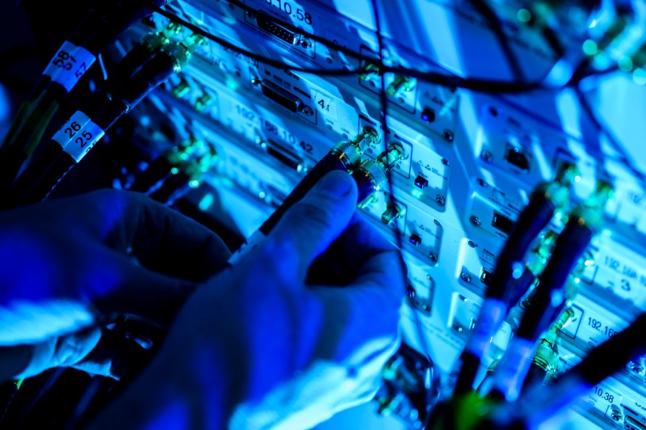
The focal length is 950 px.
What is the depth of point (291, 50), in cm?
44.6
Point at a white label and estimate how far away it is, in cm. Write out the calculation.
Position in the image: (486, 326)
Edge pixels: (474, 355), (498, 300)
Size in pixels = sqrt((498 - 474)^2 + (355 - 300)^2) = 60 px
Real size ≈ 2.5 cm
Distance from the camera = focal length * real size / size in pixels = 950 * 2.5 / 60 = 39.6 cm
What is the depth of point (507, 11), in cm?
36.4
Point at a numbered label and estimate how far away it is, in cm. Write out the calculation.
Position in the image: (69, 65)
Edge pixels: (52, 80), (86, 49)
Size in pixels = sqrt((86 - 52)^2 + (80 - 49)^2) = 46 px
Real size ≈ 2.3 cm
Distance from the camera = focal length * real size / size in pixels = 950 * 2.3 / 46 = 47.5 cm
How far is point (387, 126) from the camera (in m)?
0.437
